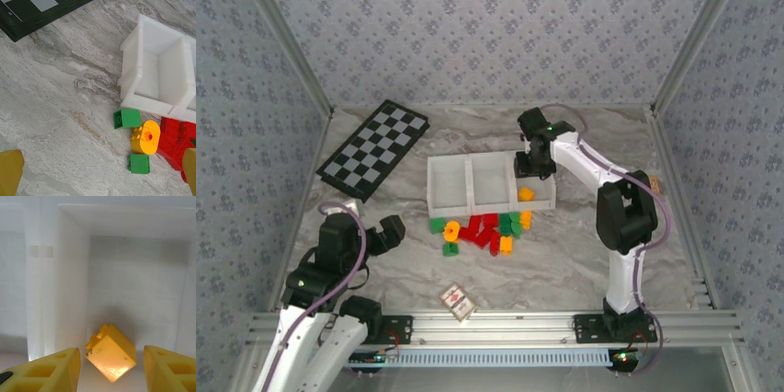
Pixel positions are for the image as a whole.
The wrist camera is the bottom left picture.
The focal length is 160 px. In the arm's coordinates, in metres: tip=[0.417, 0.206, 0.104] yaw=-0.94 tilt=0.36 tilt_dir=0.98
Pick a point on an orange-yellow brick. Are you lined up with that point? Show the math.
Orange-yellow brick: at (111, 358)
Going straight down, the gripper lands at: (120, 318)
Error right in the image ≈ -0.007 m
Error up in the image ≈ -0.030 m
Image right, in the arm's axes = (cos(yaw), sin(yaw)) = (cos(-0.94), sin(-0.94)) = (0.590, -0.808)
Image up, in the arm's axes = (-sin(yaw), cos(yaw)) = (0.808, 0.590)
Move = error right × image right + error up × image up = -0.007 × (0.590, -0.808) + (-0.030) × (0.808, 0.590) = (-0.028, -0.012) m
New position = tip + move = (0.417, 0.206) + (-0.028, -0.012) = (0.389, 0.194) m
Length of the move = √((-0.028)² + (-0.012)²) = 0.030 m
Lined up (within 0.02 m)? 0.030 ≥ 0.02, so no
